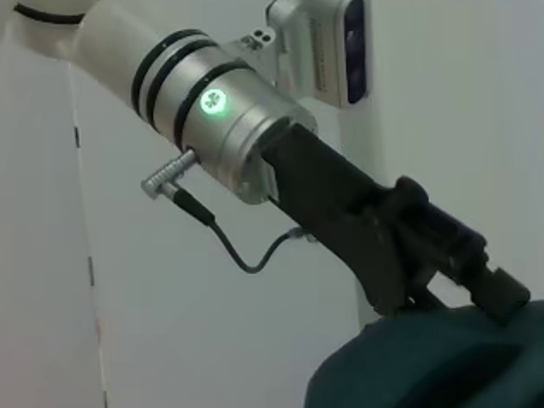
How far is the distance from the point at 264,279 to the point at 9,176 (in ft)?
1.211

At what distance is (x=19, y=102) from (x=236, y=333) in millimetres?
427

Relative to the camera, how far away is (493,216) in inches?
39.88

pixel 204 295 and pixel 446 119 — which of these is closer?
pixel 446 119

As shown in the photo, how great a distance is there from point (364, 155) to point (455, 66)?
280 mm

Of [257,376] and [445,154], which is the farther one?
[257,376]

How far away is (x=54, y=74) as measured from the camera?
1.418 metres

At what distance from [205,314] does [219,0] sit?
426mm

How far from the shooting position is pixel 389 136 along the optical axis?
1.240 metres

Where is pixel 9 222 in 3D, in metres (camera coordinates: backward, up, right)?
(-1.430, -0.025, -0.352)

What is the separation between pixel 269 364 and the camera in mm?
1443

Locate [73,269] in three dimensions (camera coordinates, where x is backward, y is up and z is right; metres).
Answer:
(-1.437, -0.089, -0.269)

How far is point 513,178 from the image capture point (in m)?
0.971

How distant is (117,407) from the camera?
1.449m

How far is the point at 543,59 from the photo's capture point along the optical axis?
2.969 ft

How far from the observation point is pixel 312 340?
4.720 ft

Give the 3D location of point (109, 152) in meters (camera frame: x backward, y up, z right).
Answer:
(-1.424, 0.070, -0.219)

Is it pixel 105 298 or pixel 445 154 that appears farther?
pixel 105 298

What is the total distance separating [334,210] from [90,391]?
0.990 meters

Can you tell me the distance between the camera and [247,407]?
1450mm

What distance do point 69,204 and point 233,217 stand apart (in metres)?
0.221
